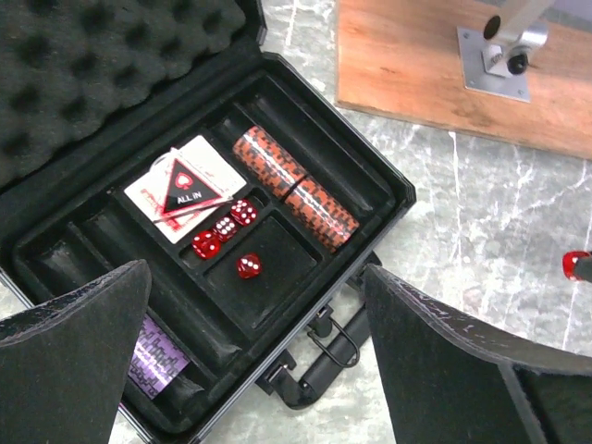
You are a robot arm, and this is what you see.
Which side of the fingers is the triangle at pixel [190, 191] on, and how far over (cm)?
left by 6.6 centimetres
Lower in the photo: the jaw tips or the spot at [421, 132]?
the jaw tips
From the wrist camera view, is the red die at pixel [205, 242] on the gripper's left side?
yes
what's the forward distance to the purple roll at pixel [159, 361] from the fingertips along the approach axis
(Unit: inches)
1.0 inches
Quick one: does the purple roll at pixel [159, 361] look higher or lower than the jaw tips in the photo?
lower
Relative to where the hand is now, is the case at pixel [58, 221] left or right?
left
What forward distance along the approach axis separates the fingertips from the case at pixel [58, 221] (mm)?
120 millimetres
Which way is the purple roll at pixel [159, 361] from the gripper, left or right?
left
